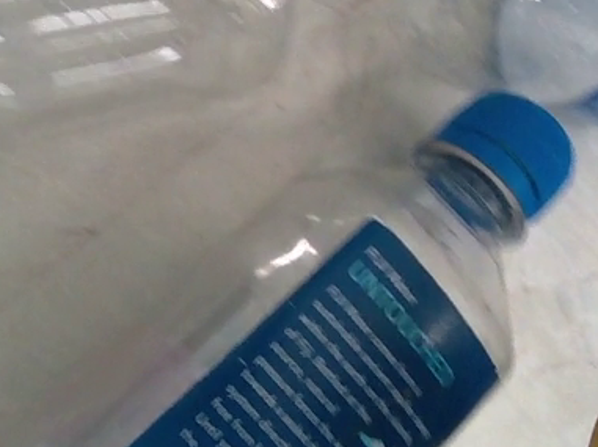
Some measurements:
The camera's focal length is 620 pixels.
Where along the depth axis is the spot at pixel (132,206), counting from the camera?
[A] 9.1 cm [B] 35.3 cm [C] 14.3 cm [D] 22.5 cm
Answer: C
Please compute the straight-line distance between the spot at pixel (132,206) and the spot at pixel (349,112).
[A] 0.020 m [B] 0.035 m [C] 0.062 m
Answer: C
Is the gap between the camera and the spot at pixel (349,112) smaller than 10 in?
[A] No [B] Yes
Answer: B
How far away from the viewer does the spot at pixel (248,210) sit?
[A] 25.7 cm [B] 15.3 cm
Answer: B
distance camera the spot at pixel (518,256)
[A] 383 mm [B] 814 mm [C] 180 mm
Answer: C
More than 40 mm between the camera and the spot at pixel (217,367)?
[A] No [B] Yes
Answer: B
